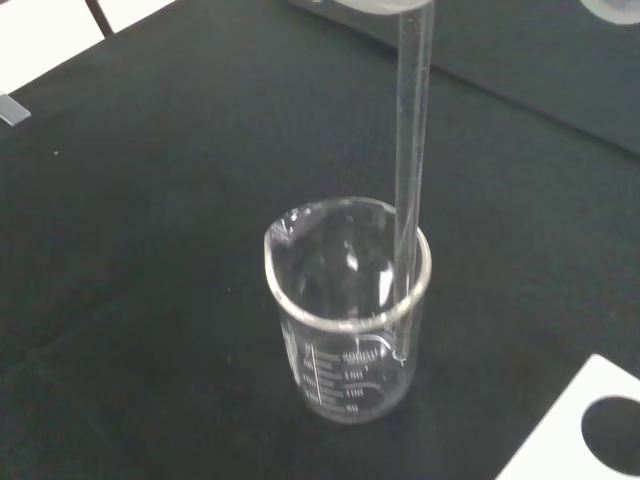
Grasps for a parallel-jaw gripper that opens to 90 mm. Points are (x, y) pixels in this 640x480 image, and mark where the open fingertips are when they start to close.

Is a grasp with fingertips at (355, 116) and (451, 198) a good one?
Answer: No

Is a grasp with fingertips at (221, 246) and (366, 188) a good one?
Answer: No

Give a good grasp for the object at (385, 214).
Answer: [[250, 264], [440, 241]]

